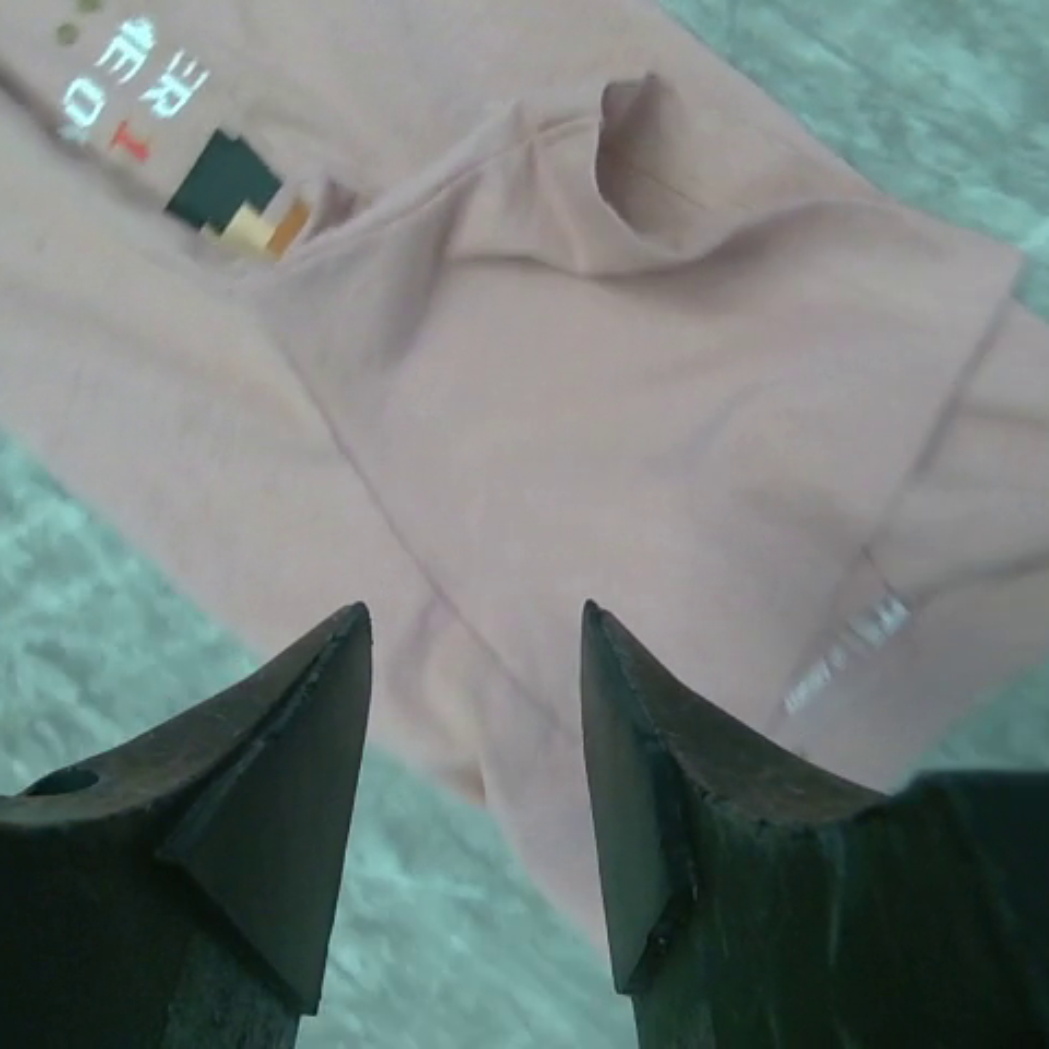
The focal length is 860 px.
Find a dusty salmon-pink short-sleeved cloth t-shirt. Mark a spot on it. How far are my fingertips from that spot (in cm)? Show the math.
Where the fingertips would meet: at (471, 627), depth ≈ 14.9 cm
Dusty salmon-pink short-sleeved cloth t-shirt: at (468, 317), depth ≈ 27.6 cm
Forward = object depth - fingertip depth = 27.6 - 14.9 = 12.7 cm
Right of the fingertips ≈ -0.5 cm
Down from the fingertips ≈ -8.3 cm
Total distance = √(forward² + right² + down²) = √(12.7² + (-0.5)² + (-8.3)²) = 15.2 cm
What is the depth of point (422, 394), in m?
0.28
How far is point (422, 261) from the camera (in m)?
0.27
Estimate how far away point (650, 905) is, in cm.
7.6
